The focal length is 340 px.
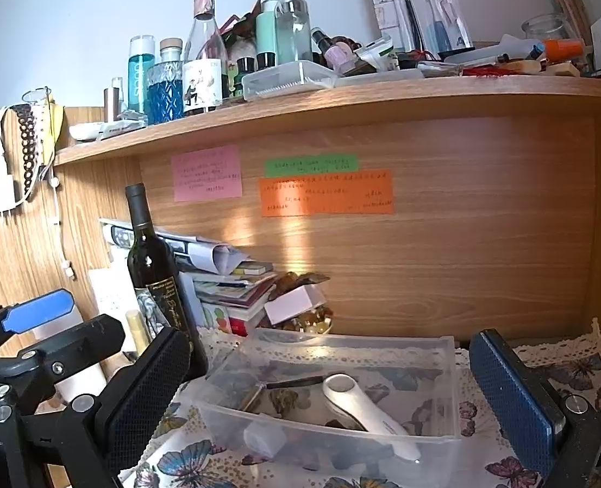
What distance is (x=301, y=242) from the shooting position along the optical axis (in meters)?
0.527

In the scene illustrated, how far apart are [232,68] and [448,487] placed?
1.657 feet

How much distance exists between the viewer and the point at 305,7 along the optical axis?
32.8 centimetres

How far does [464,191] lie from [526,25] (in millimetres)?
244

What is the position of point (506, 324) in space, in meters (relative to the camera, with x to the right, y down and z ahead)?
(0.318, 0.127, 0.440)

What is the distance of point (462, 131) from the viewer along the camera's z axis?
0.396m

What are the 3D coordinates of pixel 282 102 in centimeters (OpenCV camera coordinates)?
(-1.6, -11.4, 25.6)

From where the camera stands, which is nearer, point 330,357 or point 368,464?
point 368,464

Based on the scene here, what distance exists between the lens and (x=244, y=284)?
464 millimetres

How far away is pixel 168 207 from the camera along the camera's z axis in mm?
600

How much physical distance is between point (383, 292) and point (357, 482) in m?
0.299

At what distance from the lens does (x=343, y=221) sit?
0.493 metres

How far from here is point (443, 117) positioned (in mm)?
379

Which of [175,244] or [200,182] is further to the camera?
[200,182]

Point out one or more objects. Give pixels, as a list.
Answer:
- clear bin (338, 400)

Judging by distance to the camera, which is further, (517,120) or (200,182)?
(200,182)

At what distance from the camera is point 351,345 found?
40.7 cm

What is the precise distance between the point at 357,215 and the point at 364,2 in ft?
1.084
